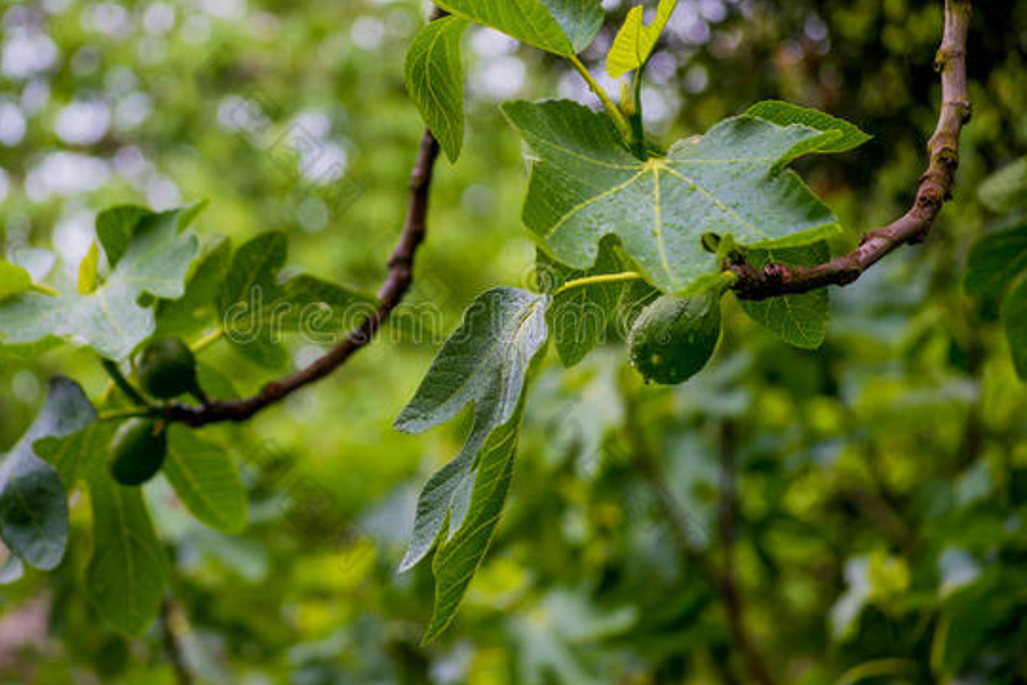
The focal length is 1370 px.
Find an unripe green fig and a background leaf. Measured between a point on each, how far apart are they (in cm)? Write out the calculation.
Unripe green fig: at (676, 337), depth ≈ 45.6 cm
Background leaf: at (111, 299), depth ≈ 57.4 cm
Gap across the image ≈ 21.8 cm
Depth gap = 57.4 - 45.6 = 11.8 cm
Distance = √(gap across the image² + depth gap²) = √(21.8² + 11.8²) = 24.8 cm
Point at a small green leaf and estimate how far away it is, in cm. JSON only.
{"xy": [664, 193], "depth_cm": 44.3}
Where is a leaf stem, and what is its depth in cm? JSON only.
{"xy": [598, 280], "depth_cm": 47.0}
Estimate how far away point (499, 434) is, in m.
0.447
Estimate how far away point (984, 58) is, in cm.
73.9
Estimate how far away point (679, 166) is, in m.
0.452
